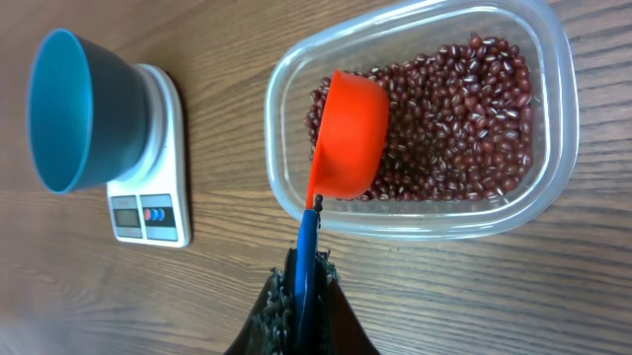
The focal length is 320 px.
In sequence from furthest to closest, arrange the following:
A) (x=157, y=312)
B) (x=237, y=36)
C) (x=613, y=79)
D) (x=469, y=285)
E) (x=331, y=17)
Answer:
(x=157, y=312), (x=237, y=36), (x=331, y=17), (x=469, y=285), (x=613, y=79)

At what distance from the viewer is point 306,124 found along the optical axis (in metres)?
0.228

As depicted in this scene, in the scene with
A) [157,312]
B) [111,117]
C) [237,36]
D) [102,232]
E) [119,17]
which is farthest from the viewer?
[102,232]

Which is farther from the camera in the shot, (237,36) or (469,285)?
(237,36)

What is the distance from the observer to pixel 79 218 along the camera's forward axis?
1.746 ft

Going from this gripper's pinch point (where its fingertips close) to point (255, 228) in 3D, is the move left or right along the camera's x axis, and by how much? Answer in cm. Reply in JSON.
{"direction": "left", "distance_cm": 5.7}

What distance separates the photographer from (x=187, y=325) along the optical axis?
0.376 metres

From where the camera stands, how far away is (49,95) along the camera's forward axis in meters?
0.375

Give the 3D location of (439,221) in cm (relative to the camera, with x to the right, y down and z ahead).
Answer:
(6.2, 2.2, 15.6)

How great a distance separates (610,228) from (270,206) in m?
0.242

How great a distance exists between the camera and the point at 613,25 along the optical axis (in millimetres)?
173

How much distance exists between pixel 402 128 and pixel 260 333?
17.2 centimetres

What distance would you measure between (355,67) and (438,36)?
0.056m

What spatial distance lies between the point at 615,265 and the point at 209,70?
369mm

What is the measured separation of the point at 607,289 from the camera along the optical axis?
17.4 centimetres

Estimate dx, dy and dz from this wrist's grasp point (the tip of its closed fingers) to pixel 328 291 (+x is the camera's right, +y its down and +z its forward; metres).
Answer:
(0.004, -0.006, -0.015)

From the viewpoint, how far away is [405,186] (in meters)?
0.209

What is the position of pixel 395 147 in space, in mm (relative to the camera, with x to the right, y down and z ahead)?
(54, -19, 209)

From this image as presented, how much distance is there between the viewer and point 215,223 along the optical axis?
34.8 cm

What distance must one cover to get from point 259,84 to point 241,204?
4.76 inches

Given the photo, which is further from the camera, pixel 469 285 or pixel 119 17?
pixel 119 17

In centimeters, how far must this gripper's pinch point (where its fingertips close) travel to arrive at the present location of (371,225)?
8.3

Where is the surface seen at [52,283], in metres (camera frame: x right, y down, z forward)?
(-0.491, 0.202, 0.598)

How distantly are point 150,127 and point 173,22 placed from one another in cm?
14.3

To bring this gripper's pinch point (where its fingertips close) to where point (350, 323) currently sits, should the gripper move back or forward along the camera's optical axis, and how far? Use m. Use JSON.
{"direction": "back", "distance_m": 0.030}

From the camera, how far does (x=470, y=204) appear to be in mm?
183
